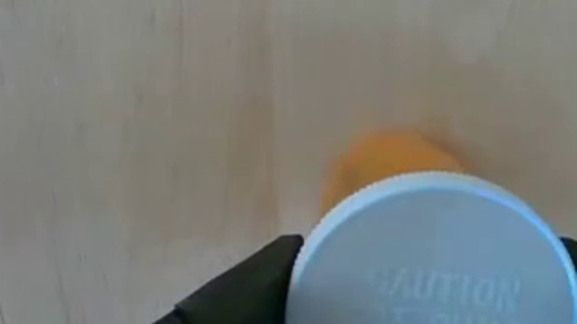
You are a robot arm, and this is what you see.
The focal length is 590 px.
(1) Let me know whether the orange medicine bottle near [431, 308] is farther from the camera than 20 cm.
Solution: nope
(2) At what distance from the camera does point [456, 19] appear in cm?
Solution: 15.0
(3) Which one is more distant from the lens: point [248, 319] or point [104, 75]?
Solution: point [104, 75]
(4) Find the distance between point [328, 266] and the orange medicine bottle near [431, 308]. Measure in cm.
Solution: 1.6
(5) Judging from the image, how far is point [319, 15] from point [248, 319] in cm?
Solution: 9.8
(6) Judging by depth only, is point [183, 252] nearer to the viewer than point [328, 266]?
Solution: nope
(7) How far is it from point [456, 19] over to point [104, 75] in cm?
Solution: 9.2
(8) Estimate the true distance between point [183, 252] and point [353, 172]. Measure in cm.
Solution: 5.1
